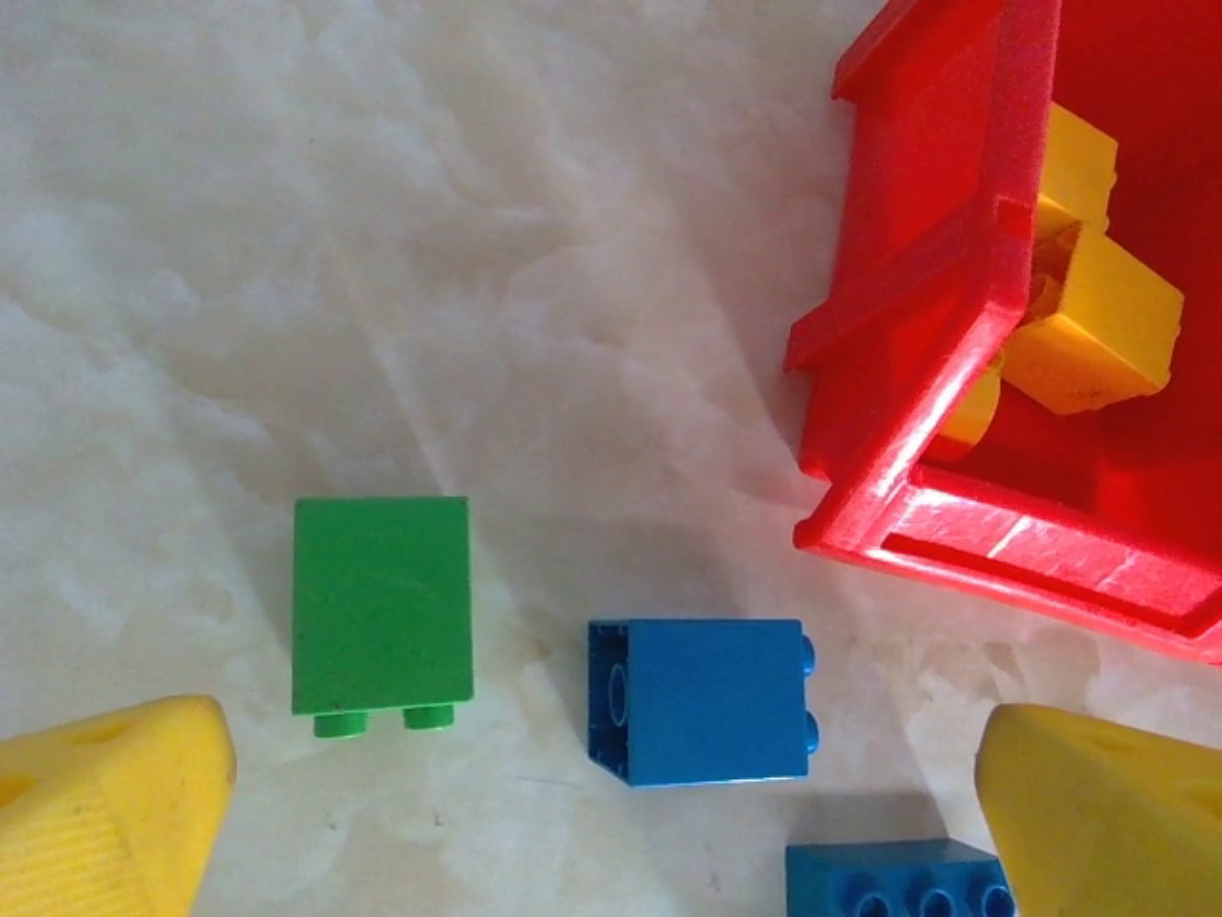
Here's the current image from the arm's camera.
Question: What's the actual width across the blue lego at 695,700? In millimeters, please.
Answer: Approximately 31 millimeters.

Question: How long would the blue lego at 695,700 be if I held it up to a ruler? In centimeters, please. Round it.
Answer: I make the blue lego at 695,700 about 5 centimeters.

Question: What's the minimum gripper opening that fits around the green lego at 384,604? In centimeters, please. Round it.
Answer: Around 3 centimeters across.

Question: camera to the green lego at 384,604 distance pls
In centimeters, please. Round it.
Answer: About 14 centimeters.

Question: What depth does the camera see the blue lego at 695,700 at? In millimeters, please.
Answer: Roughly 148 millimeters from the viewpoint.

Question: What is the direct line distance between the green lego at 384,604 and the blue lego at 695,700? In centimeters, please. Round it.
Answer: Close to 6 centimeters.

